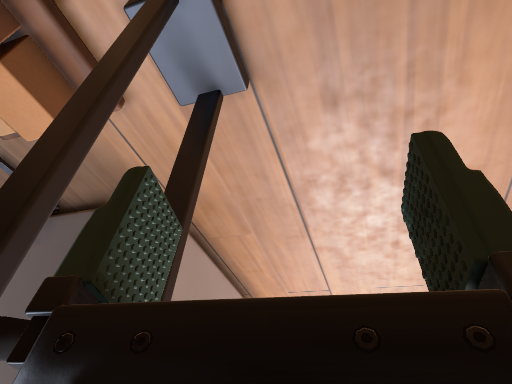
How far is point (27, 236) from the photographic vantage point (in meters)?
0.182

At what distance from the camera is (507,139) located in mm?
565

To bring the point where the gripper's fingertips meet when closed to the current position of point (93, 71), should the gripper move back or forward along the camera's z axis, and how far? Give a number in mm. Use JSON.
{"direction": "forward", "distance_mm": 165}

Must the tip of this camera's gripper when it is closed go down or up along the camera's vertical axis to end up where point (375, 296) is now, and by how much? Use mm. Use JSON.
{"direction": "down", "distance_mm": 22}

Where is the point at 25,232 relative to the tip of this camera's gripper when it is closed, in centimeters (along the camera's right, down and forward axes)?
(-13.6, 2.4, 5.0)

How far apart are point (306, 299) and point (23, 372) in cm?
5.9

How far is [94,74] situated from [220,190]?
0.463 meters

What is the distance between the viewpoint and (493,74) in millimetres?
481

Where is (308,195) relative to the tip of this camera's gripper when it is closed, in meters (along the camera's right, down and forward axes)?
(0.107, 0.009, 0.593)

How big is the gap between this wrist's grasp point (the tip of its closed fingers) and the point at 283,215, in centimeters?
66.2

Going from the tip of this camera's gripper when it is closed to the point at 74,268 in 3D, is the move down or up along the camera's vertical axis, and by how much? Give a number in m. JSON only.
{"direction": "down", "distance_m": 0.023}

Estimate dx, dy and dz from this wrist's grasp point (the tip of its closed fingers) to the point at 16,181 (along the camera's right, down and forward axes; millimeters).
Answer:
(-159, -5, 76)

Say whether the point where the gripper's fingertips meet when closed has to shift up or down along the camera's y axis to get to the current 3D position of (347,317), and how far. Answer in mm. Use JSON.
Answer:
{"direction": "down", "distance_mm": 25}

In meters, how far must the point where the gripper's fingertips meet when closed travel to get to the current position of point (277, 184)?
0.576

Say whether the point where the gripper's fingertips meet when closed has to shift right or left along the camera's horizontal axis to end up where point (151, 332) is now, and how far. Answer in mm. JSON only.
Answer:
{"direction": "left", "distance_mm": 30}

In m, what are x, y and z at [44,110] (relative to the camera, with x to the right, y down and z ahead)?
(-0.303, -0.117, 0.471)

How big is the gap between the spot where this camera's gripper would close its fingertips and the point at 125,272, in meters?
0.063

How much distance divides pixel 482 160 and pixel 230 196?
1.646ft

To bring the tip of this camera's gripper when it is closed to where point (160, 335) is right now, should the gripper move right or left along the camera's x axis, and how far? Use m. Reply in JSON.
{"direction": "left", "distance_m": 0.028}

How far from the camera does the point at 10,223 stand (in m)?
0.178
